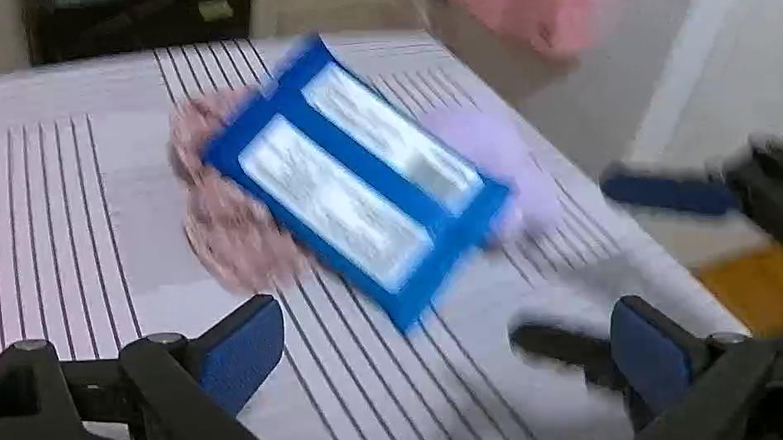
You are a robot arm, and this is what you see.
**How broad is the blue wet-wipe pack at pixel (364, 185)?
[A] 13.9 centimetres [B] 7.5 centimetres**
[B] 7.5 centimetres

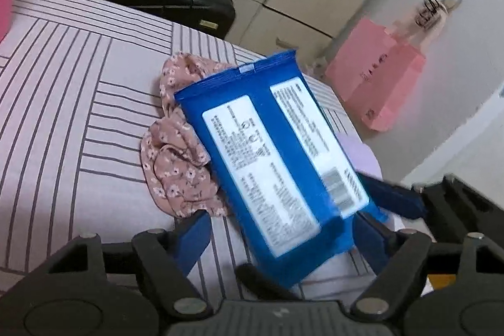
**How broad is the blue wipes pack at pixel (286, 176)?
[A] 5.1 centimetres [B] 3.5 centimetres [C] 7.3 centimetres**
[C] 7.3 centimetres

